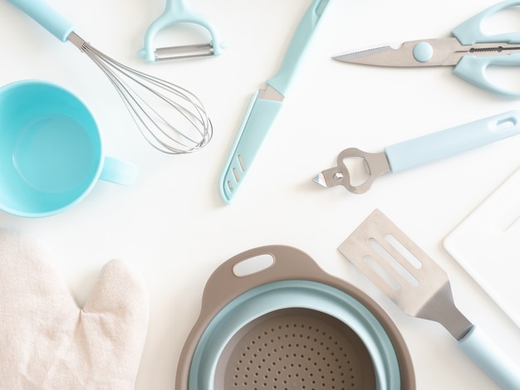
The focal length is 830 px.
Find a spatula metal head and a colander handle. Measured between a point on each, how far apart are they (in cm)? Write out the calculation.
Spatula metal head: pixel (404, 272), depth ≈ 66.2 cm
Colander handle: pixel (270, 273), depth ≈ 63.1 cm
Gap in the image plane ≈ 10.8 cm
Depth gap = 66.2 - 63.1 = 3.1 cm
Distance = √(gap in the image plane² + depth gap²) = √(10.8² + 3.1²) = 11.2 cm
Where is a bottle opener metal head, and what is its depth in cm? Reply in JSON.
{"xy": [355, 177], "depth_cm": 66.9}
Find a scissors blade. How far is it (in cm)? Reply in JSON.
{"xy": [407, 54], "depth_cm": 66.5}
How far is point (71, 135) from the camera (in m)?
0.669
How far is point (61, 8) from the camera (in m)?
0.669
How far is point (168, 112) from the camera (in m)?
0.669
